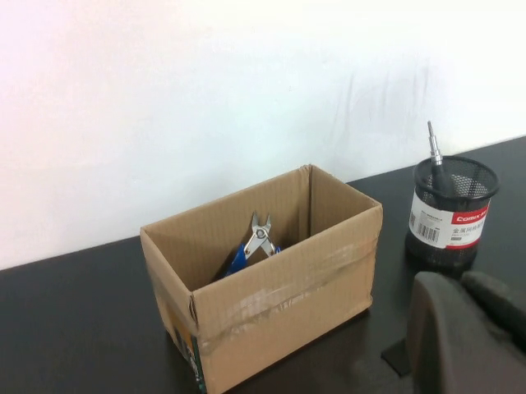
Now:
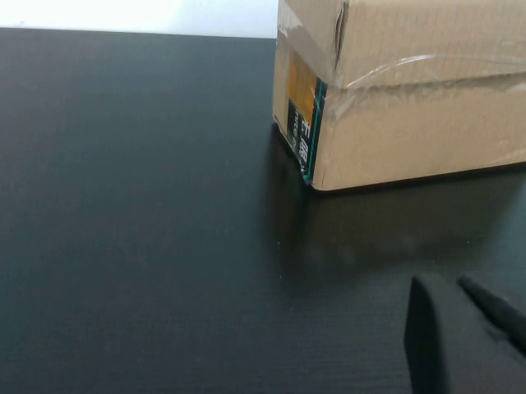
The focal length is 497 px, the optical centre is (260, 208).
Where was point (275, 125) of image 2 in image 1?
[168, 334]
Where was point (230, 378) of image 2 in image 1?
out of view
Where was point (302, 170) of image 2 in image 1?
[197, 379]
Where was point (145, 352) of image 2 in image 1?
out of view
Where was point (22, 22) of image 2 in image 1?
out of view
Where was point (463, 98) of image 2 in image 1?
[296, 303]
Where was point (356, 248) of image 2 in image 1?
out of view
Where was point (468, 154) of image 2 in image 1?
[316, 327]
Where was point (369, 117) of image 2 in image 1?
[233, 343]
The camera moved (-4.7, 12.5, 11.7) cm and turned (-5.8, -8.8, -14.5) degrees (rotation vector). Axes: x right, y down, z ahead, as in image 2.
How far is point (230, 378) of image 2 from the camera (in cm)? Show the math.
In image 1: out of view, so can't triangulate
Depth by eye ≈ 23.6 cm
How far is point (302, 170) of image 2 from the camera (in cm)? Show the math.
In image 1: (197, 379)
Lens distortion: small
Without the rotation = (197, 379) rotated by (5.8, 8.8, 14.5) degrees = (241, 312)
Shift in y = 312 − 170 = 142 px
Pixels from centre = 312 − 208 = 104 px
Depth = (focal length × move down − pixels from centre × move ahead) ÷ shift = (497 × 12.5 − 104 × 11.7) ÷ 142 = (6212.5 − 1216.8) ÷ 142 = 4995.7 ÷ 142 = 35.2 cm
